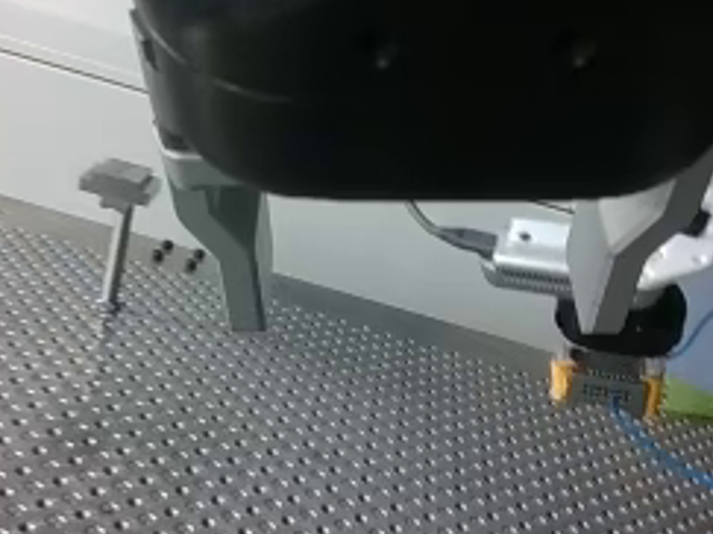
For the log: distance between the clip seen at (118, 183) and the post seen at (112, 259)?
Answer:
8.2 cm
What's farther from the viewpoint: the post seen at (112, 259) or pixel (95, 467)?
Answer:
the post seen at (112, 259)
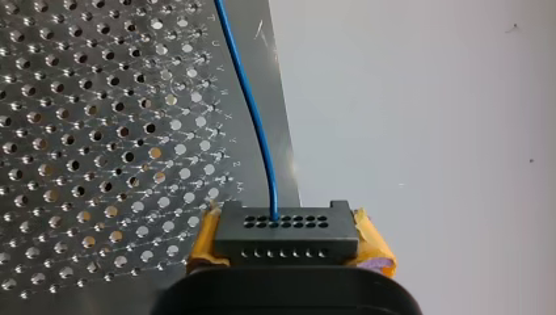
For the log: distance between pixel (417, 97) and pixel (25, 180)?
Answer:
34.5 cm
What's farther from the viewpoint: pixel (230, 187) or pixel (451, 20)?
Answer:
pixel (451, 20)
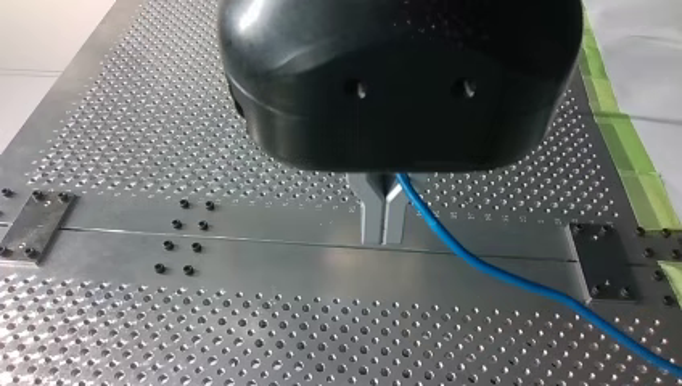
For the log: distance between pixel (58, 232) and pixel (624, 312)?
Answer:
60.7 cm
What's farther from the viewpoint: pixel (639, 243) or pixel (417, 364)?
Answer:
pixel (639, 243)
